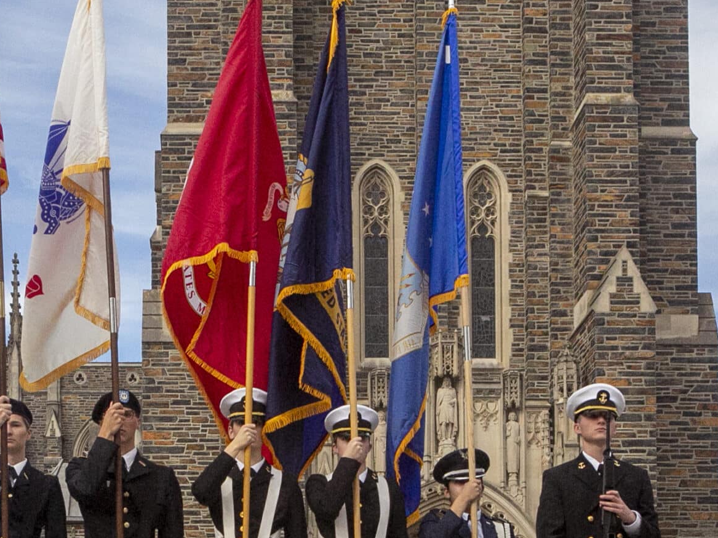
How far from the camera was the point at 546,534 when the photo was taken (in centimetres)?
983

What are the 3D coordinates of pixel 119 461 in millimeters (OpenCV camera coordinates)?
(-1154, 929, 9673)

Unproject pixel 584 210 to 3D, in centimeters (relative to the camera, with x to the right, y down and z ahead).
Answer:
(288, -75, 2584)

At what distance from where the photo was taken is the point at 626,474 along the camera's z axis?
32.5 ft

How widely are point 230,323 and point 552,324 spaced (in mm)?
15940

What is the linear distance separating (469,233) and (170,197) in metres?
4.20

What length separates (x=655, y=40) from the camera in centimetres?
2724

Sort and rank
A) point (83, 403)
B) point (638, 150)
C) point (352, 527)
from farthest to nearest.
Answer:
point (83, 403) → point (638, 150) → point (352, 527)

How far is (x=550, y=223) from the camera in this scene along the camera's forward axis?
87.4 ft

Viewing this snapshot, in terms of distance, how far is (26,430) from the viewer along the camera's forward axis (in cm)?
991

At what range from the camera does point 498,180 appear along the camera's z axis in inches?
1055

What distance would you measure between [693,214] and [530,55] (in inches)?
120

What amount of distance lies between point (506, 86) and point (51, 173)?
1656 cm

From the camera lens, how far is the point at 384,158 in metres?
26.7

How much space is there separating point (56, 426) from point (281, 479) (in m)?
27.8

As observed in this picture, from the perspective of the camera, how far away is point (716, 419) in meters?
26.3

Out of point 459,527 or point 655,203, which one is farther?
point 655,203

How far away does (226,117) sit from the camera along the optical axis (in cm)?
1109

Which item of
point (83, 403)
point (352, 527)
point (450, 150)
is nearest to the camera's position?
point (352, 527)

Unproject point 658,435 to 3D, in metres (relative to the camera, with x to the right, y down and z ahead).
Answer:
(3.84, 2.14, 25.91)

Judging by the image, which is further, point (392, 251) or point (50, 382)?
point (392, 251)

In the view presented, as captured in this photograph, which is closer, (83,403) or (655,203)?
(655,203)

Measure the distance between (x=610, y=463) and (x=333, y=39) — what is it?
313 cm
